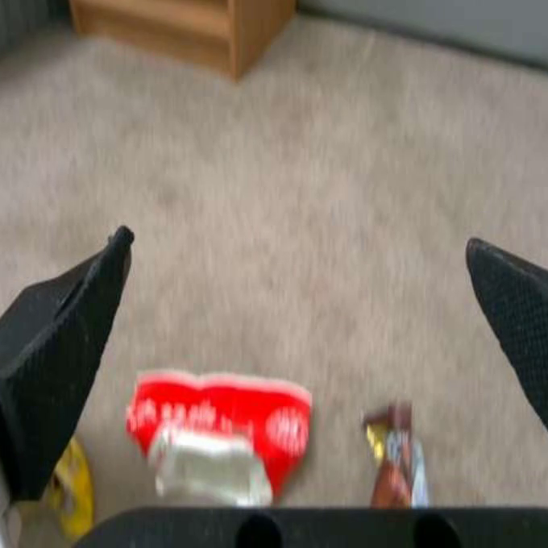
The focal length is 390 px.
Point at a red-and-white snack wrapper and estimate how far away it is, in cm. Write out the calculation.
Position in the image: (223, 437)
Edge pixels: (127, 427), (305, 448)
Size in the image = sqrt((305 - 127)**2 + (448 - 427)**2) = 179 px
Real size ~ 14.2 cm
Depth = focal length * real size / size in the image = 390 * 14.2 / 179 = 30.9 cm
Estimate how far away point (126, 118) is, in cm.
64.9
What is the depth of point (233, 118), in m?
0.651
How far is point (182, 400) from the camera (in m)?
0.327
